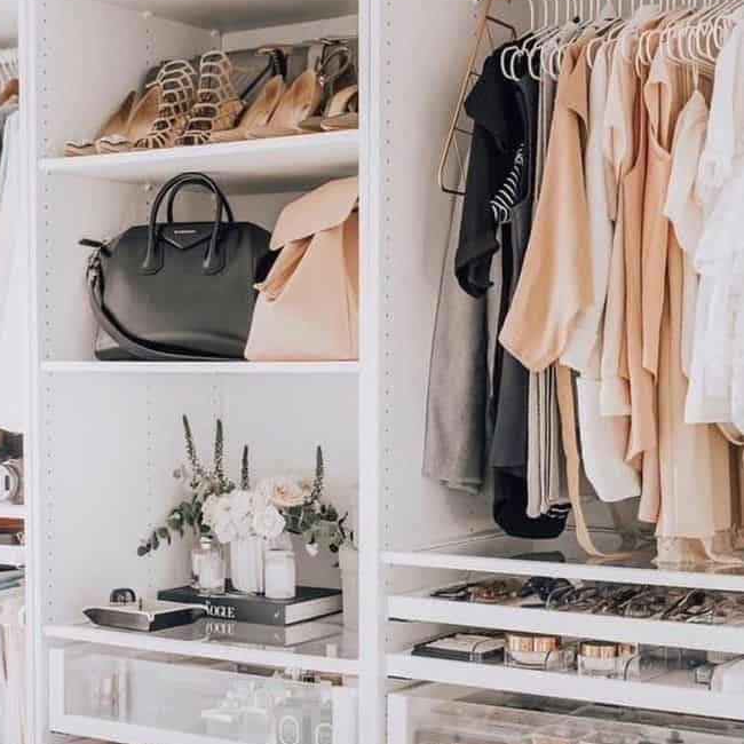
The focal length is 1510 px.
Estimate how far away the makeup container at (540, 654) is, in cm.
235.2
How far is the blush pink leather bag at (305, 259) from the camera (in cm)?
256.4
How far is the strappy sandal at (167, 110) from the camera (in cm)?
282.8
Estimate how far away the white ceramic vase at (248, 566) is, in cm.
290.0
